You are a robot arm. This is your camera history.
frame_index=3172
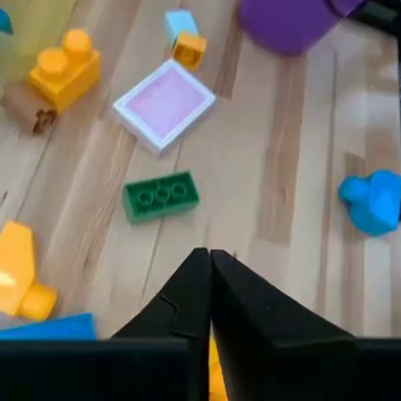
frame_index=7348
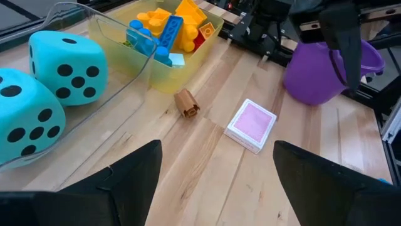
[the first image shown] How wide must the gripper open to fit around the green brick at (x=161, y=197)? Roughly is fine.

Looks like 4 centimetres.

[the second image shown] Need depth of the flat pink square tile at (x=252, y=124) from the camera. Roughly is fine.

I'd estimate 36 centimetres.

